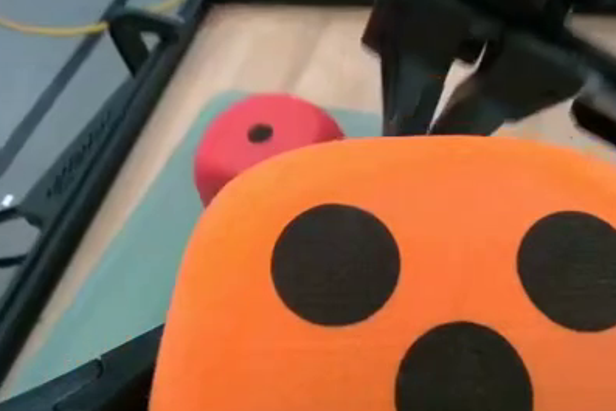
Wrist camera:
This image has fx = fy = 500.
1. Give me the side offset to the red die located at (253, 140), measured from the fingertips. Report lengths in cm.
left 8.7 centimeters
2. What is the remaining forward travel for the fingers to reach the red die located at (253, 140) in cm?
21.1 centimeters
